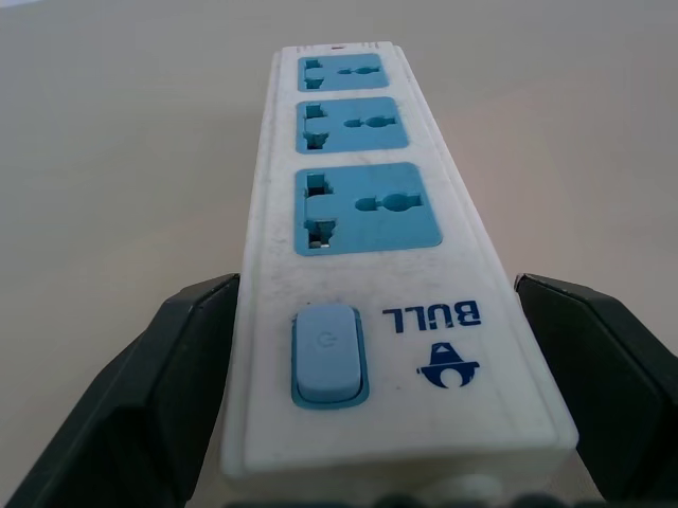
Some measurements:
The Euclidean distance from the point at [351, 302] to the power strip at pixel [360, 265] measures 0.9 cm.
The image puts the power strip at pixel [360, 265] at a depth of 8.5 cm.
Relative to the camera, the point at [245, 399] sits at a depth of 6.7 cm.
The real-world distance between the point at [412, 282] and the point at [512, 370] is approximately 2.4 cm.
